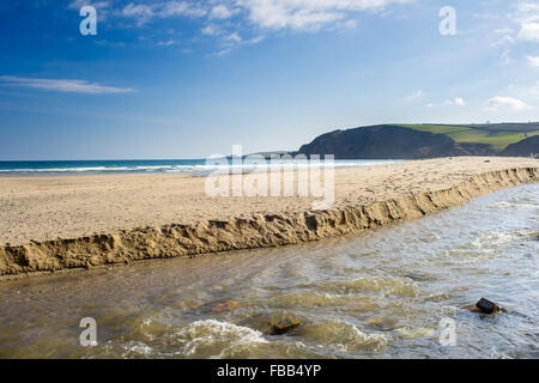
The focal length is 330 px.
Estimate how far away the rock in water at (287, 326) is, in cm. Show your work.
Edges: (269, 331), (300, 322)
True size ≈ 40.1 cm
Size in pixels = √((300 − 269)² + (331 − 322)²) = 32 px
Distance from the camera = focal length × true size / size in pixels = 330 × 40.1 / 32 = 413.5 cm
